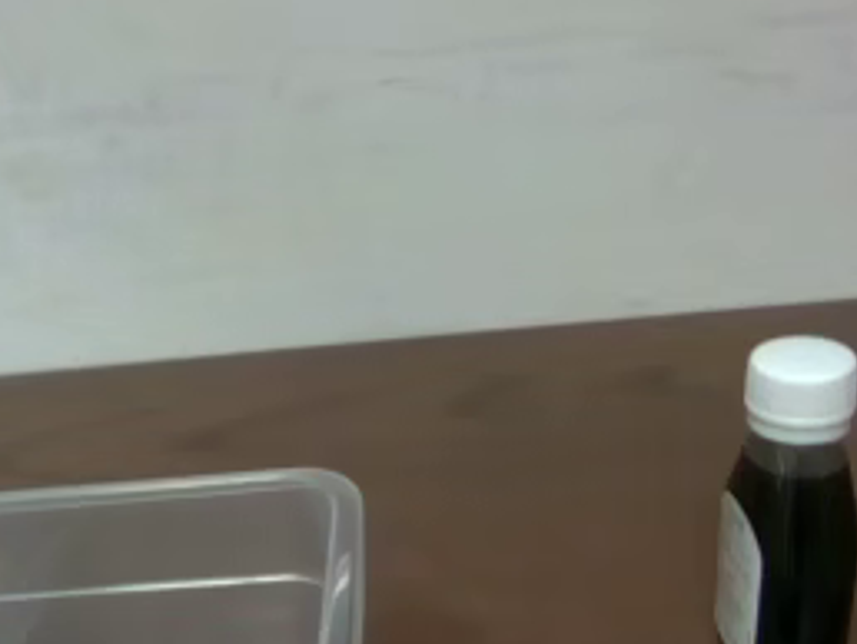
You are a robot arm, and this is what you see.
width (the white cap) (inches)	1.1
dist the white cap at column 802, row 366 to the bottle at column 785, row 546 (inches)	2.1
